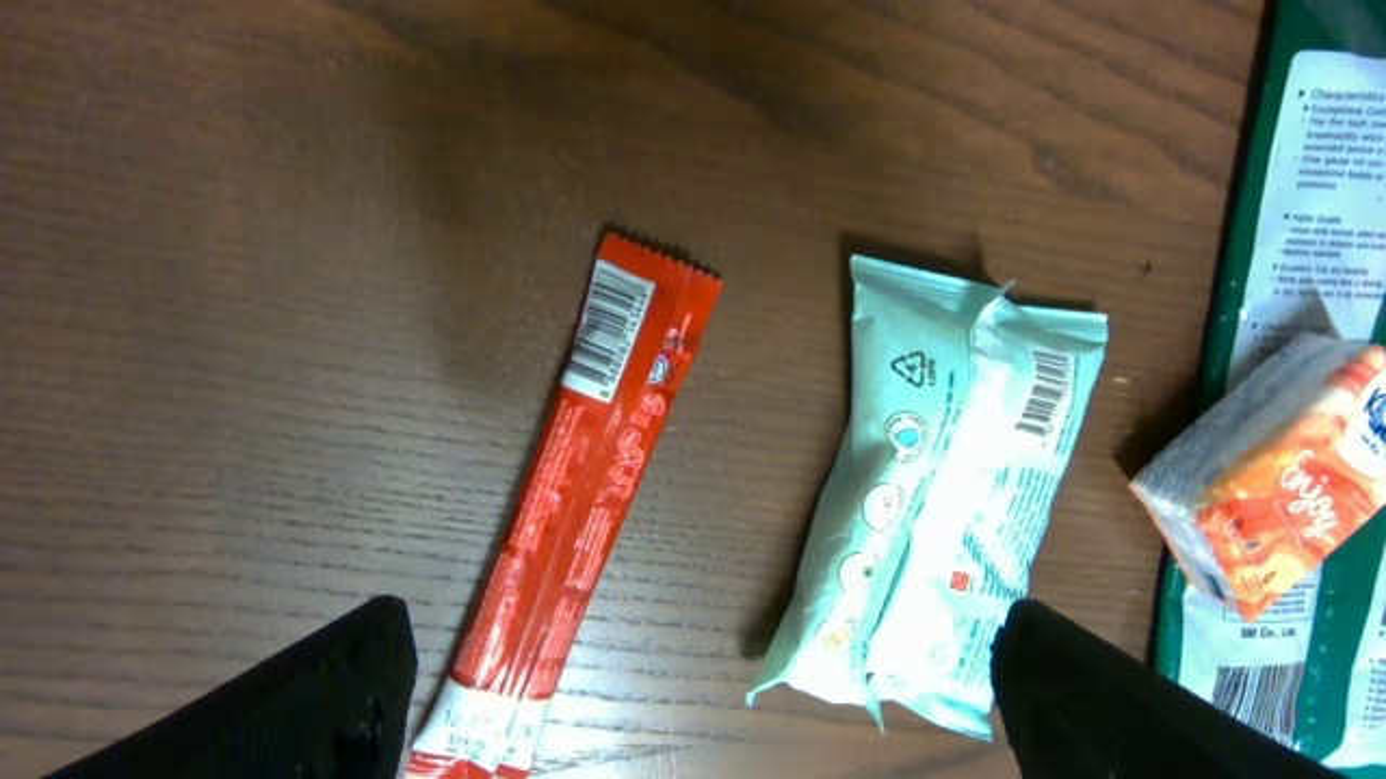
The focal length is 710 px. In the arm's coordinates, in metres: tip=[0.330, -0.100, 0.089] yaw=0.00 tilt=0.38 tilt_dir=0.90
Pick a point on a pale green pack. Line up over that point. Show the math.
Pale green pack: at (940, 520)
Where the gripper would land: (609, 464)
Offset right in the image ≈ 0.088 m
Offset up in the image ≈ -0.017 m
Image right, in the arm's axes = (cos(yaw), sin(yaw)) = (cos(0.00), sin(0.00)) = (1.000, 0.000)
Image up, in the arm's axes = (-sin(yaw), cos(yaw)) = (0.000, 1.000)
Move = offset right × image right + offset up × image up = 0.088 × (1.000, 0.000) + (-0.017) × (0.000, 1.000) = (0.088, -0.017) m
New position = tip + move = (0.330, -0.100) + (0.088, -0.017) = (0.418, -0.117) m
Length of the move = √(0.088² + (-0.017)²) = 0.090 m
Lined up before moving (within 0.02 m)? 0.090 ≥ 0.02, so no
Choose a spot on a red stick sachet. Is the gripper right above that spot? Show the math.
Red stick sachet: at (577, 520)
Where the gripper would land: (609, 464)
Offset right in the image ≈ -0.009 m
Offset up in the image ≈ -0.015 m
Image right, in the arm's axes = (cos(yaw), sin(yaw)) = (cos(0.00), sin(0.00)) = (1.000, 0.000)
Image up, in the arm's axes = (-sin(yaw), cos(yaw)) = (0.000, 1.000)
Move = offset right × image right + offset up × image up = -0.009 × (1.000, 0.000) + (-0.015) × (0.000, 1.000) = (-0.009, -0.015) m
New position = tip + move = (0.330, -0.100) + (-0.009, -0.015) = (0.321, -0.115) m
Length of the move = √((-0.009)² + (-0.015)²) = 0.017 m
Lined up (within 0.02 m)? 0.017 < 0.02, so yes
